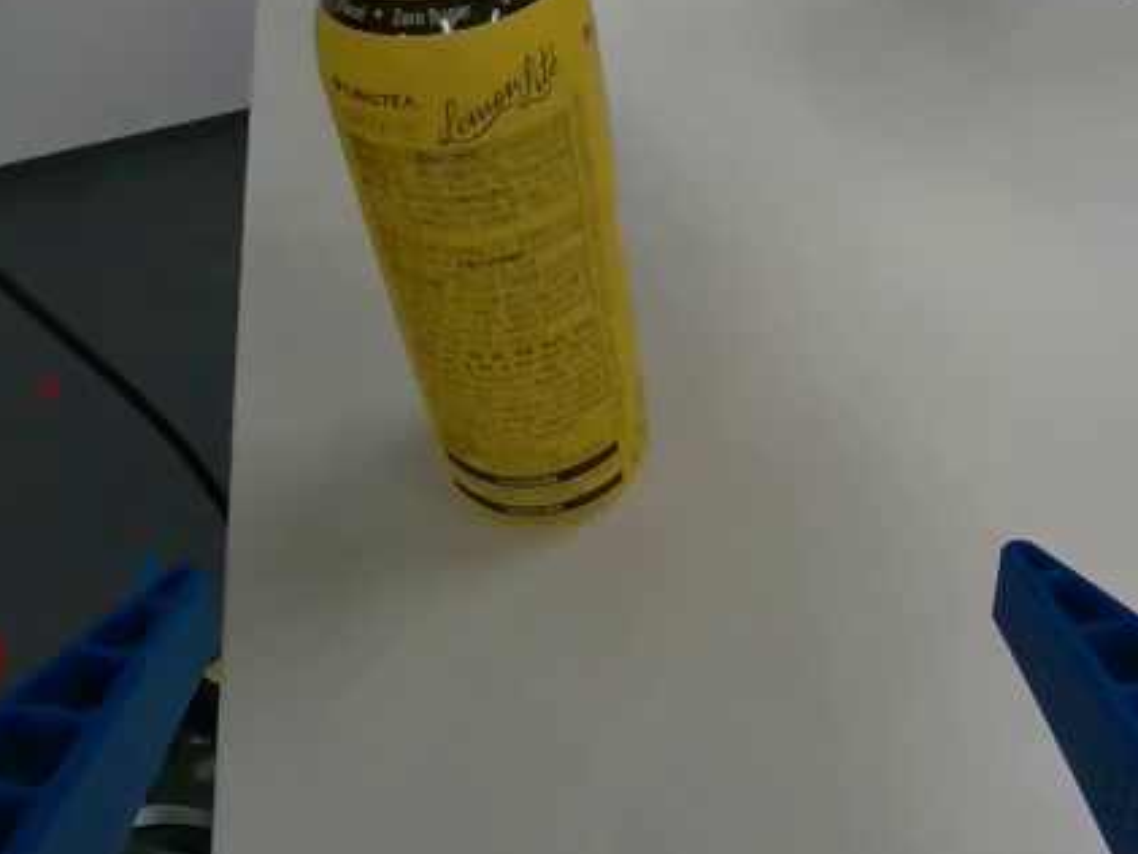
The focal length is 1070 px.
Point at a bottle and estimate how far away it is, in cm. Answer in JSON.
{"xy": [460, 79], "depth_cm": 21.6}
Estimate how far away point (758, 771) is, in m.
0.25
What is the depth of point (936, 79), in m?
0.48
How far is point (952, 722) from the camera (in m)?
0.26
